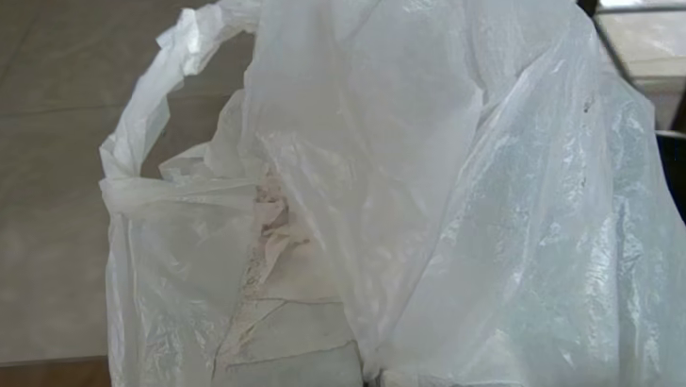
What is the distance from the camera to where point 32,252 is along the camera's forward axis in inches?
38.55

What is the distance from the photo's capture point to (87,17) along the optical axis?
155.1 cm

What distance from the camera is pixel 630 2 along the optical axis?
1520 millimetres

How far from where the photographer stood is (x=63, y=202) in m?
1.063

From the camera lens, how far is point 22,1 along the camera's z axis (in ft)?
5.330

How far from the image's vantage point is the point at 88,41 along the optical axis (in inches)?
57.57

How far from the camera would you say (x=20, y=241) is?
39.22 inches

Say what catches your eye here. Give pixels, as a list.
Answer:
- trash bag (433, 187)

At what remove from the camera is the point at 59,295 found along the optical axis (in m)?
0.917
